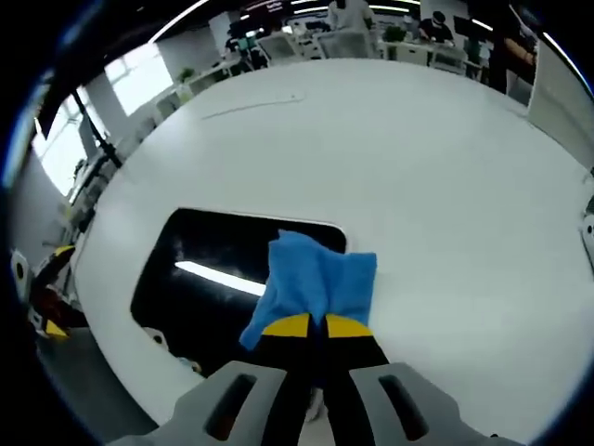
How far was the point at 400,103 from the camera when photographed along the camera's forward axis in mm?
295

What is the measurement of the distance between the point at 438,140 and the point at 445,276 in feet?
0.677

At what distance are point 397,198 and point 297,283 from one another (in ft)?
0.422

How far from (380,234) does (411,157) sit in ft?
0.403

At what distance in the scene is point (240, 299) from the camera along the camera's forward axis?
5.64 inches

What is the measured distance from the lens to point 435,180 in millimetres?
182

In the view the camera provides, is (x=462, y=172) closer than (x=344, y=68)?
Yes

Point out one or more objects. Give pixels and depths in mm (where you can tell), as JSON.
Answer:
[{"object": "glossy dark rectangular mirror", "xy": [209, 269]}, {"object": "smooth white table", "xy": [418, 167], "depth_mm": 196}]

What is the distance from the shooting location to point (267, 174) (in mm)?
228

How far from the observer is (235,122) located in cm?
35.0

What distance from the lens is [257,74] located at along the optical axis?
2.176 feet

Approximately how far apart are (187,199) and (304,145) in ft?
0.594

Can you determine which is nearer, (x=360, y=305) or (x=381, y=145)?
(x=360, y=305)

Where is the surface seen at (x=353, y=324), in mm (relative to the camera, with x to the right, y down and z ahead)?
(24, 51, 92)

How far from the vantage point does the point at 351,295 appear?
110 millimetres

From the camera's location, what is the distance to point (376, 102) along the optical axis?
0.992 ft

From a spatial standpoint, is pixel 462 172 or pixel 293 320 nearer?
pixel 293 320

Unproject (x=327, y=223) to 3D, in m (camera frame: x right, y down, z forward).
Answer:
(0.017, -0.003, 0.169)
